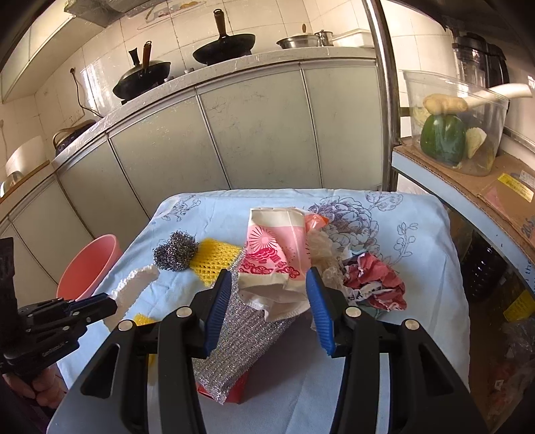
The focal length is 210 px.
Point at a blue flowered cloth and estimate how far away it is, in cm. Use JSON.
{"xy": [292, 383], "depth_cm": 13.1}
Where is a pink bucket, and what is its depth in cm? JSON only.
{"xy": [95, 259], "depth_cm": 40.4}
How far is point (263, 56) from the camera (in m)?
0.564
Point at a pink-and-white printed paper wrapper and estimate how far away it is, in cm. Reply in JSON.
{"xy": [274, 267], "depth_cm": 14.2}
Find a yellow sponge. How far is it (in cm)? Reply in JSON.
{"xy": [214, 255], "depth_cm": 25.3}
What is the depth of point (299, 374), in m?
0.137
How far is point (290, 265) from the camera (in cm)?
14.8
